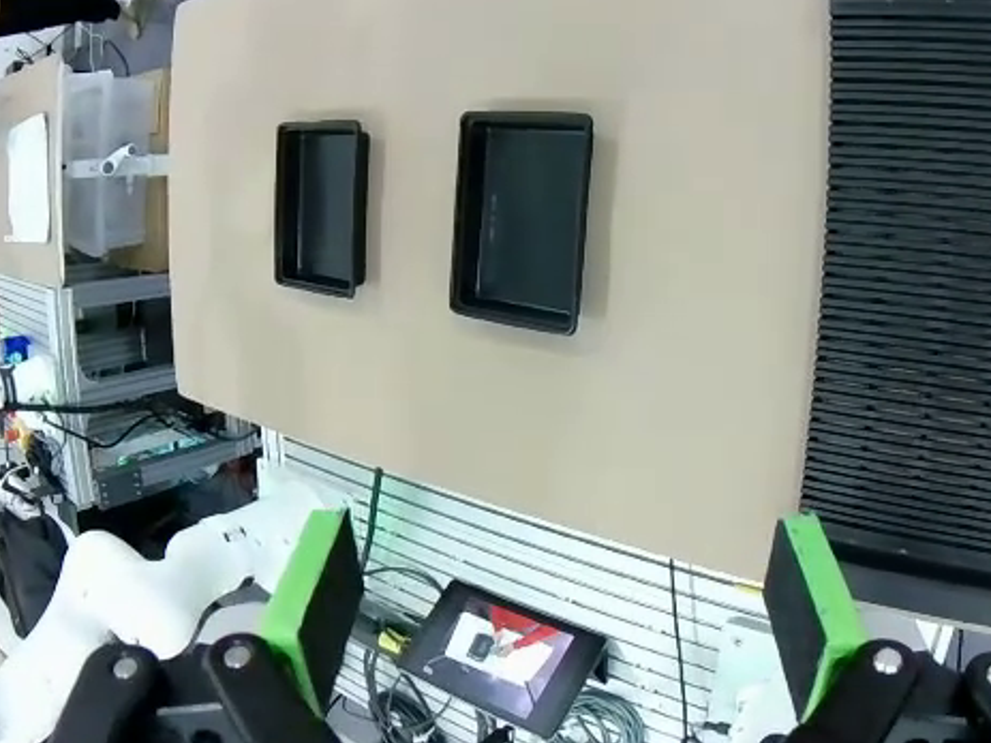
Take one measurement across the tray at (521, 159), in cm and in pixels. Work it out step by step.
Physical size ≈ 19.2 cm
Edges: (513, 325), (528, 112)
Size in the image = √((528 - 513)² + (325 - 112)²) = 214 px
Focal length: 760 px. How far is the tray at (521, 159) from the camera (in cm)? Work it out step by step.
Depth = focal length · physical size / size in the image = 760 · 19.2 / 214 = 68.2 cm
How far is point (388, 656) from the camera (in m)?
1.059
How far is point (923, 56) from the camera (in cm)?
47.3
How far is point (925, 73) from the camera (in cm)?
47.5
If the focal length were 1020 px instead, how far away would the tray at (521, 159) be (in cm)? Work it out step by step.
Depth = focal length · physical size / size in the image = 1020 · 19.2 / 214 = 91.5 cm
